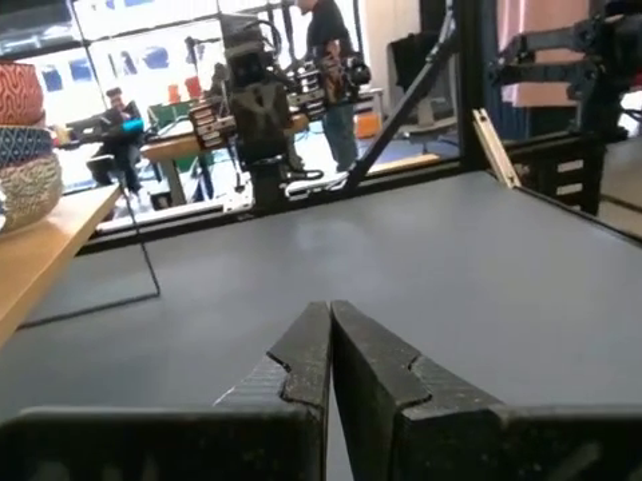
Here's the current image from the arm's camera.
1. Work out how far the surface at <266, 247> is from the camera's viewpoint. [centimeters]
Looks like 63.3 cm.
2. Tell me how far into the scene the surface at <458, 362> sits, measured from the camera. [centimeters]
I'd say 37.2 cm.
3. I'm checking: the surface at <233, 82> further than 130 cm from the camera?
no
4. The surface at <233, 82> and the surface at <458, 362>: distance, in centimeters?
Approximately 45.7 cm.
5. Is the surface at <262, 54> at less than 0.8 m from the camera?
yes
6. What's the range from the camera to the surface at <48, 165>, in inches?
Its depth is about 13.7 in.
